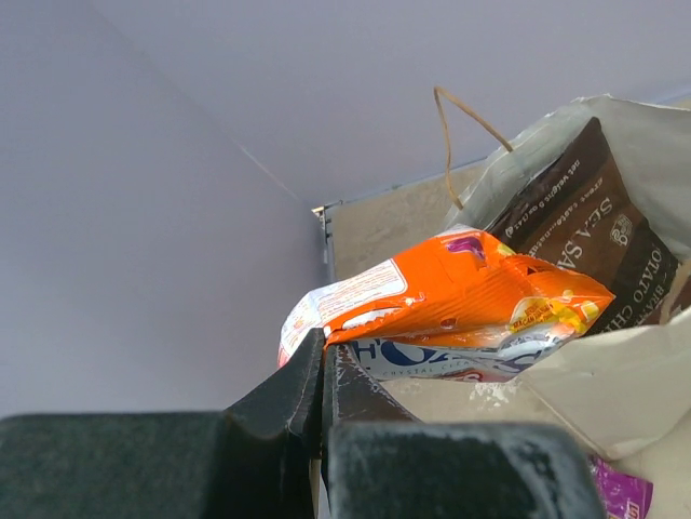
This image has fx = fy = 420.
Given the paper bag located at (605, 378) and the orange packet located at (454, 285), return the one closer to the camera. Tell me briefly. Closer: the orange packet
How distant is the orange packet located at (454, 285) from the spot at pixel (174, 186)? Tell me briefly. The distance is about 42 cm.
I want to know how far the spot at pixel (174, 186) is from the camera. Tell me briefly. It's roughly 47 cm from the lens.
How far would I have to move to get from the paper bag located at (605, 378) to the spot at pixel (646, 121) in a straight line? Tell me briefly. 21 cm
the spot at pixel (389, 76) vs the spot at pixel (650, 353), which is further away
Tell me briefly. Farther: the spot at pixel (389, 76)
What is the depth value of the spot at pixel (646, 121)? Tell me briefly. It's 34 cm away.
